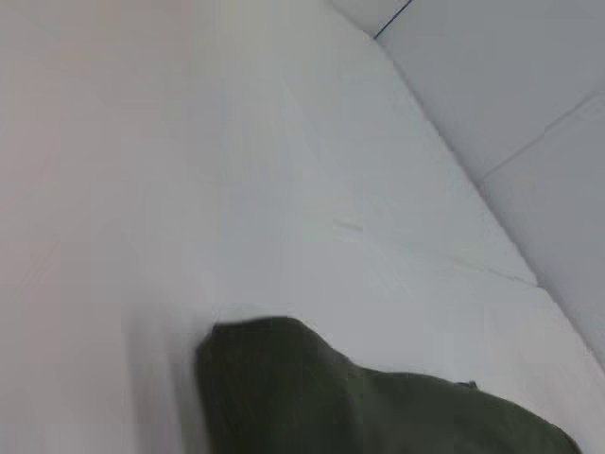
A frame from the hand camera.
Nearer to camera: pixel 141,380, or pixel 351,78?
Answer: Pixel 141,380
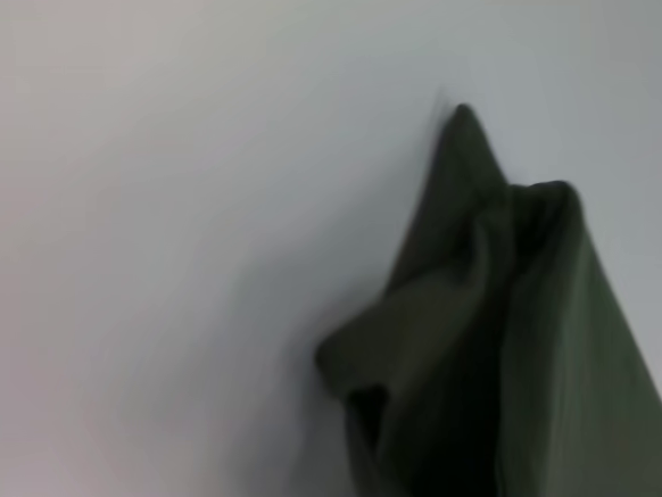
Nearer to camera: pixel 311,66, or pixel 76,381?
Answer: Pixel 76,381
